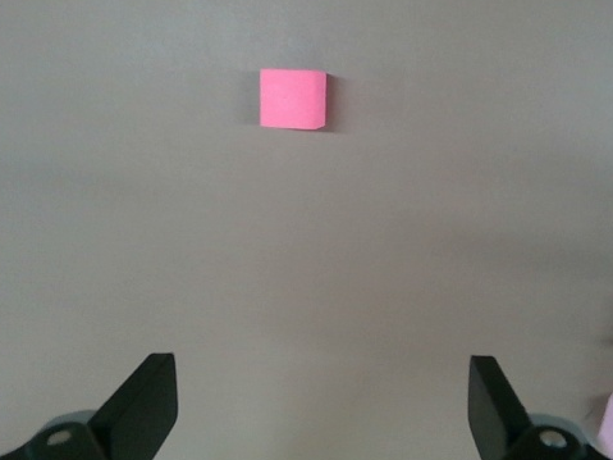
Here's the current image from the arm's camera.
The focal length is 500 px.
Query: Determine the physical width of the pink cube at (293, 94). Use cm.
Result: 6.9cm
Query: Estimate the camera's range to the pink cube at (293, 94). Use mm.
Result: 515mm
